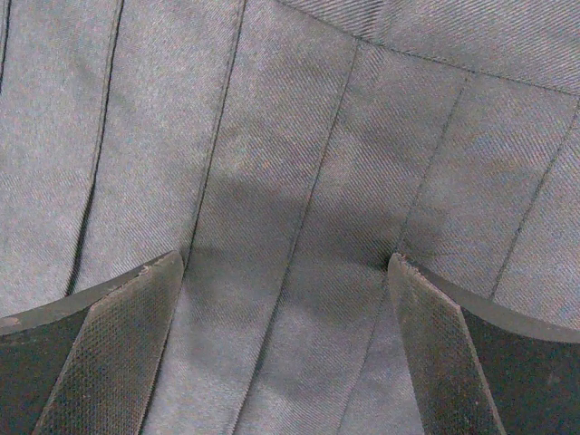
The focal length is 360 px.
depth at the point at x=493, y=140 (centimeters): 13.1
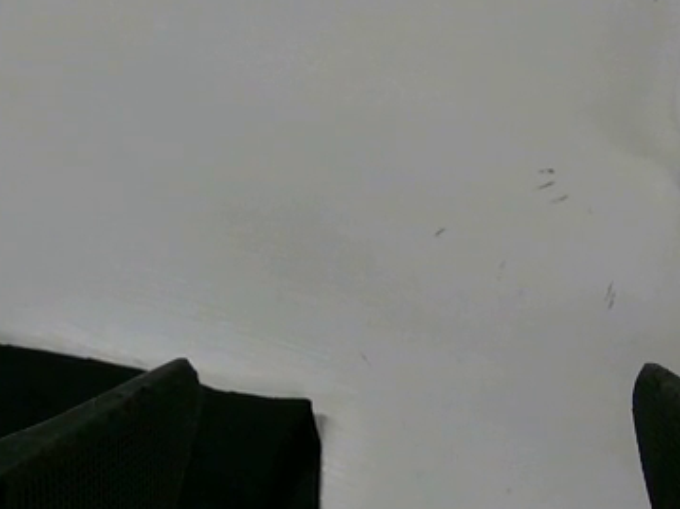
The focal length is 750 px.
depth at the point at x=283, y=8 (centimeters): 57.6
